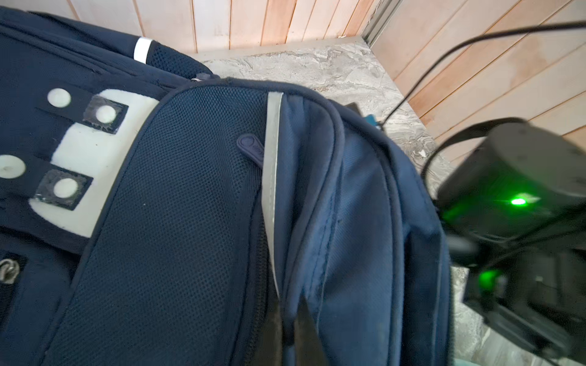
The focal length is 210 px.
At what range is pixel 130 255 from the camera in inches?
4.46

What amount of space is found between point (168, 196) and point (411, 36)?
666mm

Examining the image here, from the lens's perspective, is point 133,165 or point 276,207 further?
point 133,165

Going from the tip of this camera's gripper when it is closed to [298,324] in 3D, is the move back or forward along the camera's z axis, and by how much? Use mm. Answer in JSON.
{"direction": "back", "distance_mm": 20}

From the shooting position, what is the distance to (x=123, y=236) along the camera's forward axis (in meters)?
0.117

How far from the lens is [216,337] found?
0.326 ft

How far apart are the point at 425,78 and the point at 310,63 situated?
1.068ft

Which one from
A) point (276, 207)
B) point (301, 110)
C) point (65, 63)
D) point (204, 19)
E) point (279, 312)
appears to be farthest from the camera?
point (204, 19)

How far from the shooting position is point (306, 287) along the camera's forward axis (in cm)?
8.6

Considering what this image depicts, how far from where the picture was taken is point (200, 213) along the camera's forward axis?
117 millimetres

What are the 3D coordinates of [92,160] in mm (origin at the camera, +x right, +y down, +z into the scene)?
(-139, -18, 146)

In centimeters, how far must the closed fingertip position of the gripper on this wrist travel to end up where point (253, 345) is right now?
2.4

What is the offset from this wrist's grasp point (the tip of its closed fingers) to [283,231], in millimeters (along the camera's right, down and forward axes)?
(-1, -31, 2)

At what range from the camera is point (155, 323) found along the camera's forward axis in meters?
0.099

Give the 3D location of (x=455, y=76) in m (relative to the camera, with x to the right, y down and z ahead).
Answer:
(0.400, -0.248, 0.488)

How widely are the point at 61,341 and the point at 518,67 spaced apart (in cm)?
71.2

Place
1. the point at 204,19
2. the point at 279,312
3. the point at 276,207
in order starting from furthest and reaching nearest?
the point at 204,19 → the point at 276,207 → the point at 279,312

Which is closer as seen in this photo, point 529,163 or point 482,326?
point 529,163

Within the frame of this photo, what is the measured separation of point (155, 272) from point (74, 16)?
0.345m

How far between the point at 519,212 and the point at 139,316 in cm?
20.3

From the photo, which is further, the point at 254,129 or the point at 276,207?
the point at 254,129

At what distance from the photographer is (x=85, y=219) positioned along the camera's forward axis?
13.2 cm

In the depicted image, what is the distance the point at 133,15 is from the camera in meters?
0.285

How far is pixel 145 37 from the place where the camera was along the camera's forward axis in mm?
313

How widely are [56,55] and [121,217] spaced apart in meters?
0.150

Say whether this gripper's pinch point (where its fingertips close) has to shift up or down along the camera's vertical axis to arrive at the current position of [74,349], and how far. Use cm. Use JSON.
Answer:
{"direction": "down", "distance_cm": 2.1}

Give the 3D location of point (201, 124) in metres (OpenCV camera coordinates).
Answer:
(-0.059, -0.041, 0.140)
